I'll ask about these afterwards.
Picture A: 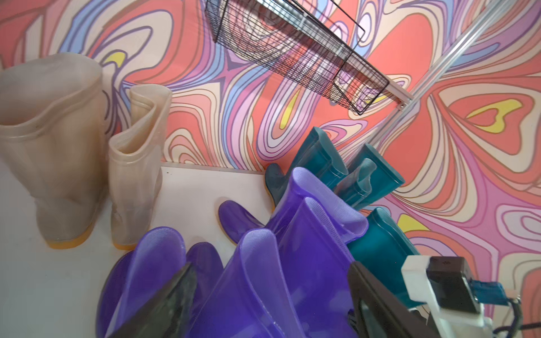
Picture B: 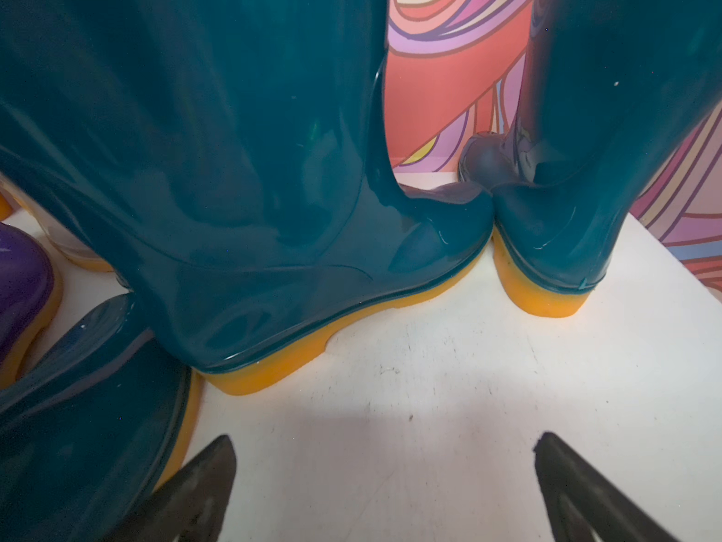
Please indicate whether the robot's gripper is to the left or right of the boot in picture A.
Right.
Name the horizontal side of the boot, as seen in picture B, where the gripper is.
Left.
